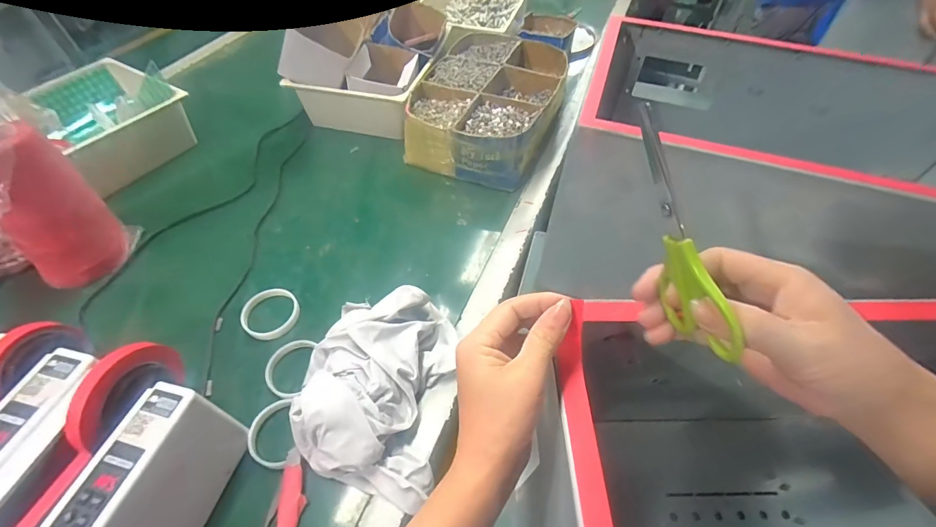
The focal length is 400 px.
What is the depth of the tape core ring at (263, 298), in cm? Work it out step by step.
Edges: (240, 314), (299, 314)
Actual span ~ 9.2 cm
Apparent span = 299 - 240 = 59 px
Distance from the camera = focal length * actual span / apparent span = 400 * 9.2 / 59 = 62.4 cm
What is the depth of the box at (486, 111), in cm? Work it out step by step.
Edges: (501, 34), (463, 180)
Actual span ~ 33.6 cm
Apparent span = sqrt((501 - 463)**2 + (180 - 34)**2) = 151 px
Distance from the camera = focal length * actual span / apparent span = 400 * 33.6 / 151 = 89.0 cm
